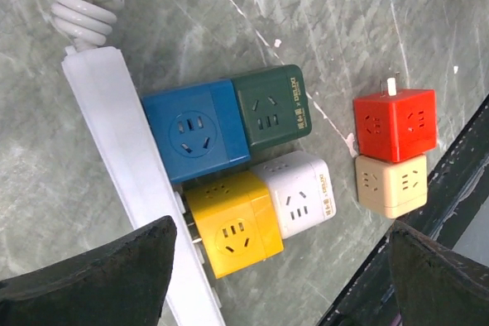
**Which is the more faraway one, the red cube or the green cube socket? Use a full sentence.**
Looking at the red cube and the green cube socket, the one further back is the red cube.

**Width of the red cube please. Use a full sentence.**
The red cube is approximately 0.077 m in width.

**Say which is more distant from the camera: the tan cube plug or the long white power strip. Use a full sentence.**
Of the tan cube plug and the long white power strip, the one with the larger depth is the tan cube plug.

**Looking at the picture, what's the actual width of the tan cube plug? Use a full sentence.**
The tan cube plug is approximately 0.071 m in width.

